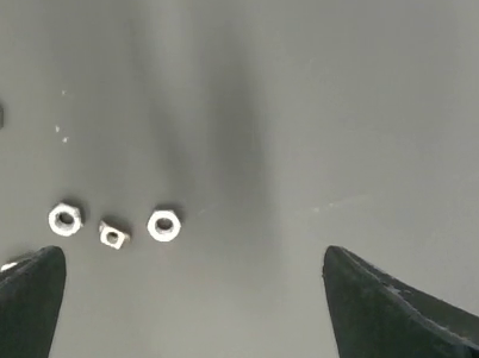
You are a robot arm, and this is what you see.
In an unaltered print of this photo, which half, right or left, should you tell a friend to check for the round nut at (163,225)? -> left
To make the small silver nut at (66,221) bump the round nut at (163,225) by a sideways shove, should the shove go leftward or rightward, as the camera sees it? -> rightward
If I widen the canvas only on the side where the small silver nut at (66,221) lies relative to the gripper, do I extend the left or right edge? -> left
